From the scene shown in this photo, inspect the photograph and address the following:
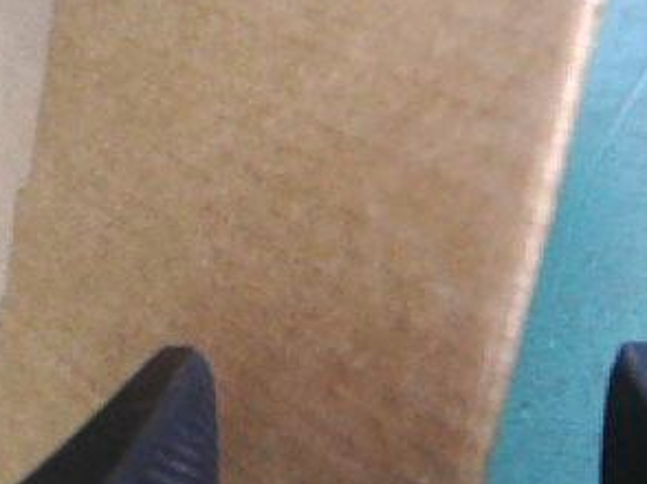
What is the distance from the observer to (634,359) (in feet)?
0.369

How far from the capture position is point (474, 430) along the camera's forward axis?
0.386 ft

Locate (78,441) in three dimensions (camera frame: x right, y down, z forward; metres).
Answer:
(-0.021, 0.017, 0.100)

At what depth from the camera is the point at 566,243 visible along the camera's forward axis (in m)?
0.220

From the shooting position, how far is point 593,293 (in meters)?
0.222

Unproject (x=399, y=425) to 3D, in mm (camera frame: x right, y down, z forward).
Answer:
(9, 21, 125)

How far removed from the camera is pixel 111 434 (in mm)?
101

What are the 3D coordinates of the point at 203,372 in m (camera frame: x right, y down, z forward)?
(-0.012, 0.014, 0.117)

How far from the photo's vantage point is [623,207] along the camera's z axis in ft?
0.712

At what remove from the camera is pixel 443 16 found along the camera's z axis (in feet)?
0.376

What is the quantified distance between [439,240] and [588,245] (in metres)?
0.110

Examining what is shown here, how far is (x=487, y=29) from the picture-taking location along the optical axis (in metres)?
0.110

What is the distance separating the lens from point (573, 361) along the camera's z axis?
226 mm

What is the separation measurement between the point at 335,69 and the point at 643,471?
2.21 inches
